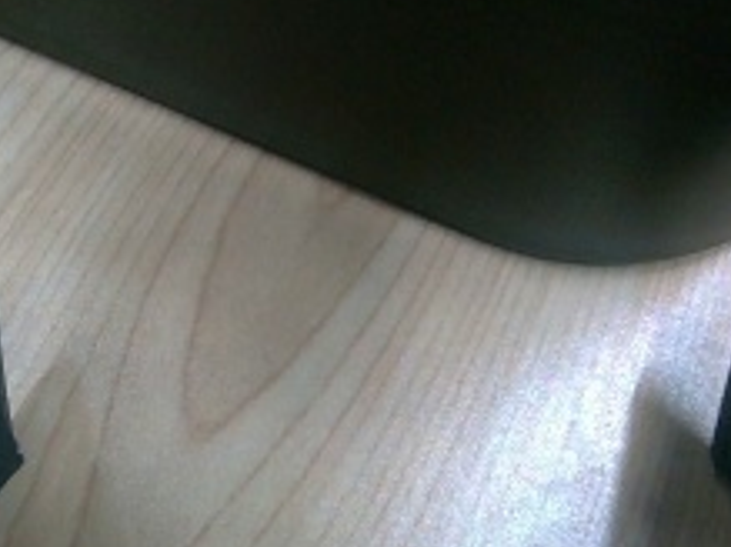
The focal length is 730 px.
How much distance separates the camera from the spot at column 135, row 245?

~10.5 centimetres

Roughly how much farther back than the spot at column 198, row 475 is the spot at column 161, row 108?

~2.5 centimetres

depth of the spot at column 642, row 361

~10.4 centimetres

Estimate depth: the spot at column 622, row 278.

~10.9 centimetres

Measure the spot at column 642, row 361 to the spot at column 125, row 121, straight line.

~8.6 centimetres

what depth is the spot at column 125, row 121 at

~11.4 centimetres

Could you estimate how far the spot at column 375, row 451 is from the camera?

~9.4 centimetres

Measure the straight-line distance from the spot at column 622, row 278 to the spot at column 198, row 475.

~6.6 centimetres

